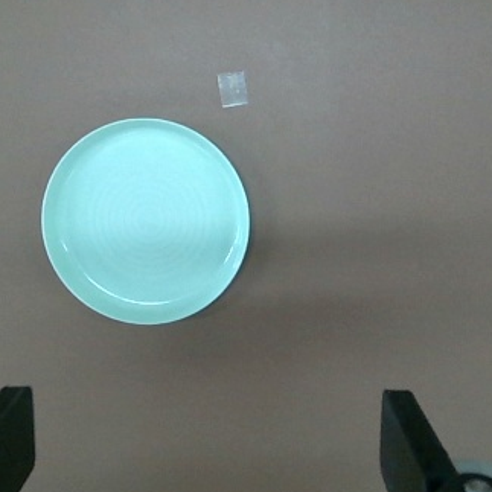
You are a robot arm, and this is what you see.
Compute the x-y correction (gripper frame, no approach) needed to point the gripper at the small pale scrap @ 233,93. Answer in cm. Move 0.2 centimetres left and 10.7 centimetres up.
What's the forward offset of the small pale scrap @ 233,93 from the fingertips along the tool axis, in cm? Roughly 37.3 centimetres ahead of the tips.
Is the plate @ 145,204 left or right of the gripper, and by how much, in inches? Just about 3.2 inches left.
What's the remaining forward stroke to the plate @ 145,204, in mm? Something like 369 millimetres.
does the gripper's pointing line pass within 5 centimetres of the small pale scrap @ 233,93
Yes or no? No
